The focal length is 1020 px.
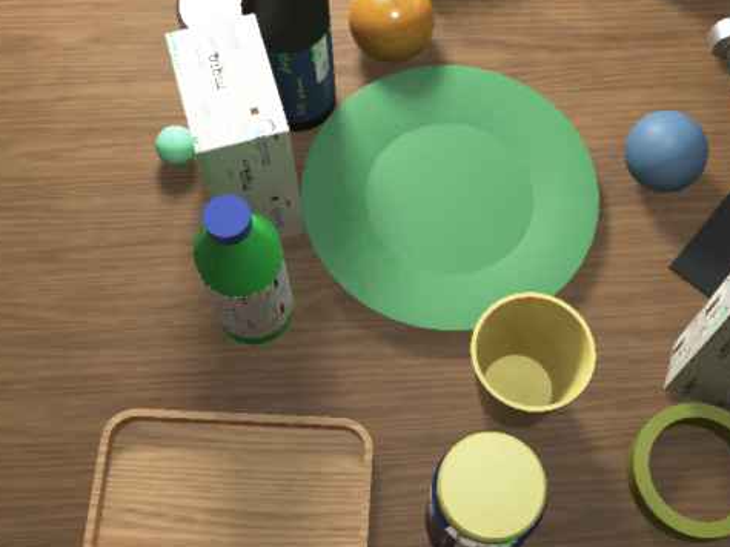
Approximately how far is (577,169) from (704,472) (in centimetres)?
26.0

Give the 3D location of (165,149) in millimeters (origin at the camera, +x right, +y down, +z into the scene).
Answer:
(-160, -99, 827)

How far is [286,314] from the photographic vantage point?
0.775 metres

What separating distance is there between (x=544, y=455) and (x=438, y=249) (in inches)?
7.18

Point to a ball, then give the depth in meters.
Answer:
(175,146), 0.825 meters

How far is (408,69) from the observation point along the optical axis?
869 mm

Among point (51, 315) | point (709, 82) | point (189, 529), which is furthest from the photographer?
point (709, 82)

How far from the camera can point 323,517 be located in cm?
73.6

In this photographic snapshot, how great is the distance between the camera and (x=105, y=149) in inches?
33.85

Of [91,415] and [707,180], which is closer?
[91,415]

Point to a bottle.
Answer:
(243, 271)

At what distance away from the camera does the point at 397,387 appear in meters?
0.776

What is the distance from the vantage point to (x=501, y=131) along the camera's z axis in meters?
0.855

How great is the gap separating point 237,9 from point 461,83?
0.201 meters

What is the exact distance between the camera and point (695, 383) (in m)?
0.738

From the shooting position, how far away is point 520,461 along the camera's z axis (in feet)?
2.038

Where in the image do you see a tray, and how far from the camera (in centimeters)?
(231, 500), 74.2 centimeters

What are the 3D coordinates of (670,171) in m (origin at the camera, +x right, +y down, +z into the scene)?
(0.240, -0.080, 0.786)

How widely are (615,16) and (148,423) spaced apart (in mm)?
536
